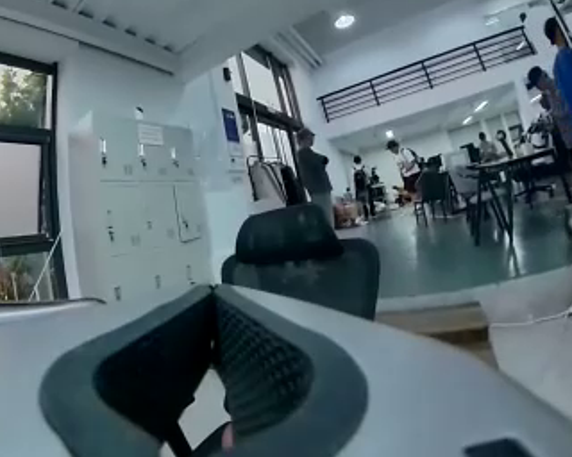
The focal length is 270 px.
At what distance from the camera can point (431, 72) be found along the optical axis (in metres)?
4.270

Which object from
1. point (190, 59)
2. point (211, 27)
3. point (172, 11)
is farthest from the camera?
point (190, 59)

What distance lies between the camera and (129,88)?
192.5 cm

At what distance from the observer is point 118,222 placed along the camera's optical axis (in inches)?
55.08

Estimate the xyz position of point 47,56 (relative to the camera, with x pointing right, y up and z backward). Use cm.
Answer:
(-189.6, 131.2, -131.8)

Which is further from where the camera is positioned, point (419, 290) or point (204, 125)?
point (204, 125)

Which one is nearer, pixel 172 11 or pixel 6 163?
pixel 6 163

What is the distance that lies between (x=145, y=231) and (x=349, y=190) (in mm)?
4762

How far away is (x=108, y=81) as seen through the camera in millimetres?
1729

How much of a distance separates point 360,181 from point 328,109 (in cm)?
157.9

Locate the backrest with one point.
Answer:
(302, 257)

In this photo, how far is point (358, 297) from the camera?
80.8 centimetres

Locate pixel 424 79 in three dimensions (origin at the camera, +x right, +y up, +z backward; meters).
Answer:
(2.660, 2.520, -4.350)

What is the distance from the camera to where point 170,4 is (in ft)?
5.145

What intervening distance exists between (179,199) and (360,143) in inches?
182.59

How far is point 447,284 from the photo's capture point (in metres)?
1.980

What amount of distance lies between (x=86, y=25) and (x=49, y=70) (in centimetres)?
51.9

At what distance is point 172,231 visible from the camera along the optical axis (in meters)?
1.767
